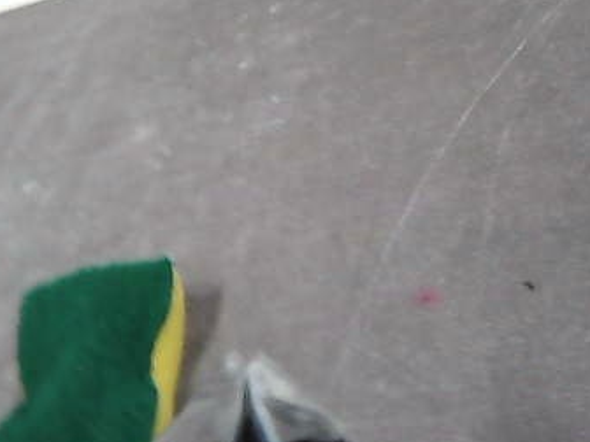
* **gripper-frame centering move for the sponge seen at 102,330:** left: 53 mm and down: 69 mm
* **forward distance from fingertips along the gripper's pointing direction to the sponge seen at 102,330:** 145 mm
